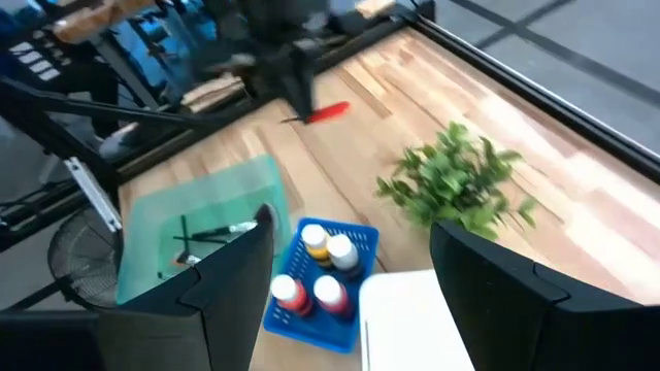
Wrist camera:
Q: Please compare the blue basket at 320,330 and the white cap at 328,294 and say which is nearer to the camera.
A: the white cap
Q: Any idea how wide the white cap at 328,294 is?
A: 3.0 cm
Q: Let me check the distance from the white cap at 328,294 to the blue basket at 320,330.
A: 10.2 cm
